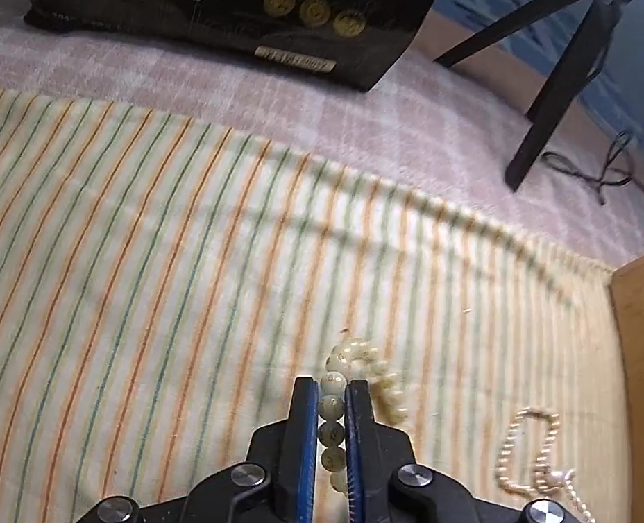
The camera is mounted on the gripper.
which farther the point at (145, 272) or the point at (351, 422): the point at (145, 272)
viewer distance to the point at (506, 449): 0.169 m
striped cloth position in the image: (49, 276)
